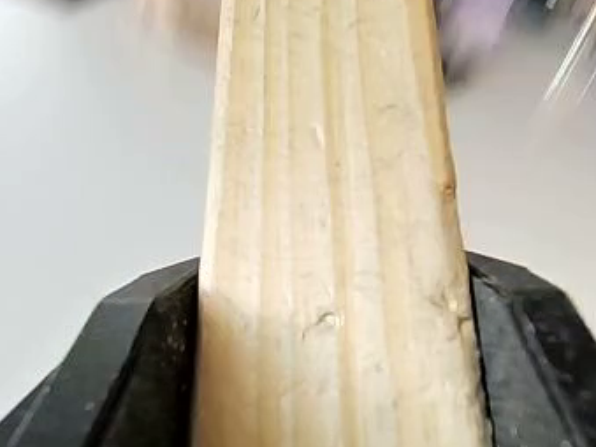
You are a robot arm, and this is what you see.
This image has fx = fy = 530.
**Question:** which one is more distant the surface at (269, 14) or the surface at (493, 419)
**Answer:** surface at (269, 14)

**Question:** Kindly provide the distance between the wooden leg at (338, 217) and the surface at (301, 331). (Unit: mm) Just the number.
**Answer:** 19

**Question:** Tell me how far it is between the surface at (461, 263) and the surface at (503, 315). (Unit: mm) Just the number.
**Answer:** 14

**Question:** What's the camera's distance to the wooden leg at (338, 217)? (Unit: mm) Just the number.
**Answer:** 84

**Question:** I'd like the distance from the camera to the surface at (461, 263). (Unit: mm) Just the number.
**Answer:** 79

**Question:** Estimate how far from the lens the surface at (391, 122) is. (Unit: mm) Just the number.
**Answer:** 90

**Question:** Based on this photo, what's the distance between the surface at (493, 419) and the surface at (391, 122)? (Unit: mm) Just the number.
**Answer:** 49

